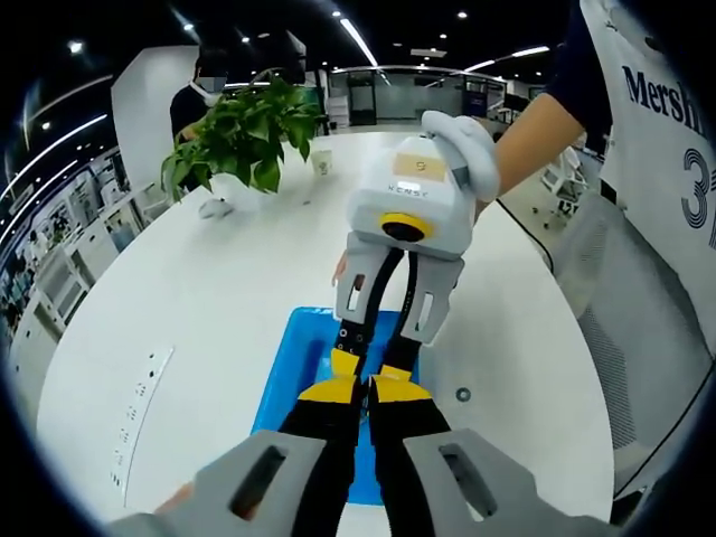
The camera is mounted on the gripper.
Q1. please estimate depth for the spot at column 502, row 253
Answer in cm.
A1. 35.2 cm.

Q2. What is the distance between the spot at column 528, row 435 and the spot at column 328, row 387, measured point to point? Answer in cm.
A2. 21.1 cm.

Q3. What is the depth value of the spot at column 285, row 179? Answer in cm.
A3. 71.9 cm.

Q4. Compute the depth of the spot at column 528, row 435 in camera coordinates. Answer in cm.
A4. 14.1 cm.

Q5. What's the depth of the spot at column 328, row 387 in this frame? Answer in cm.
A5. 9.5 cm.

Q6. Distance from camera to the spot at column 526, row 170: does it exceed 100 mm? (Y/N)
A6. Y.

